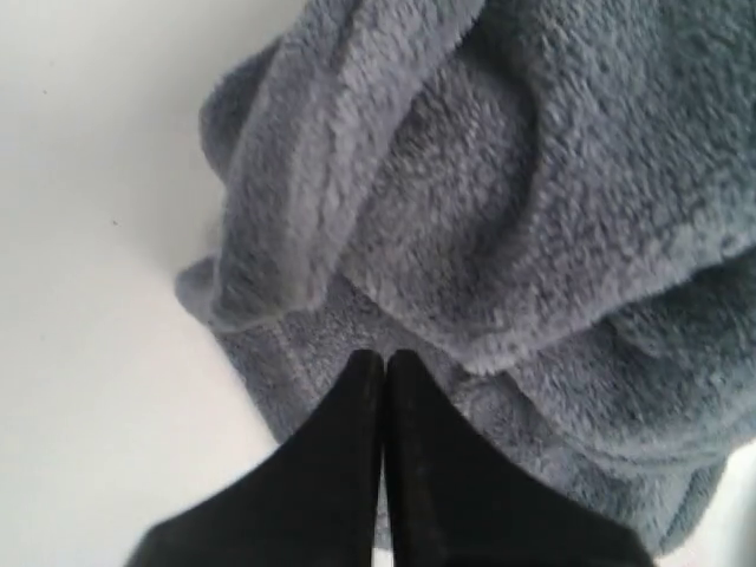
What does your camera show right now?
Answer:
A fluffy grey towel lies bunched up on a pale surface, with the dark tips of the gripper pointing toward it.
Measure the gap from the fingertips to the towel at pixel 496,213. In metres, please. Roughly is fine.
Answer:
Approximately 0.05 m.
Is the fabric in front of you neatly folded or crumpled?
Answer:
Crumpled
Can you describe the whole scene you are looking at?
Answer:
A soft, dark grey towel lies in loose folds across a plain, pale surface, filling much of the view. The dark, tapered gripper fingers come in from the bottom edge and meet near the middle. The left side of the surface is bare.
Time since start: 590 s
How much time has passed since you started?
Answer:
590 seconds have passed since the start.
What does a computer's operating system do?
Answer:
It manages the computer's hardware and lets other programs run on it.
